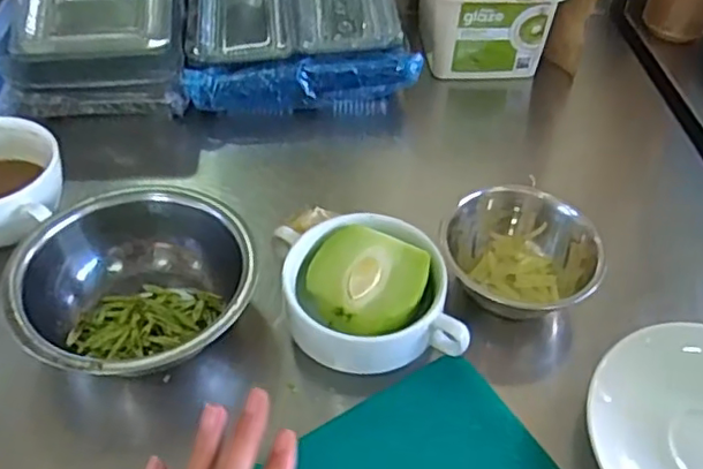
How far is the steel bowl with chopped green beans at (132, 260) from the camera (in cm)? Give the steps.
Opposite edges: (3, 280), (256, 280)
True size: about 15.6 cm
Size in the image = 256 - 3 = 253 px
Focal length: about 680 px
Depth = focal length * true size / size in the image = 680 * 15.6 / 253 = 41.9 cm
